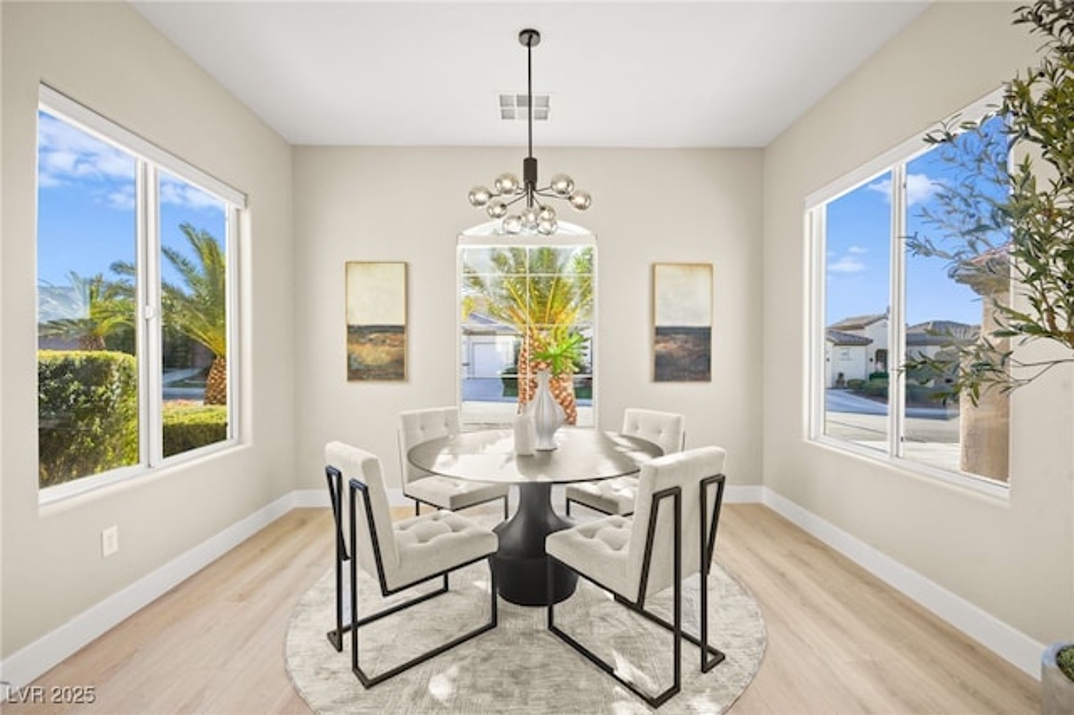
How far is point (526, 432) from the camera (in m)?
2.562
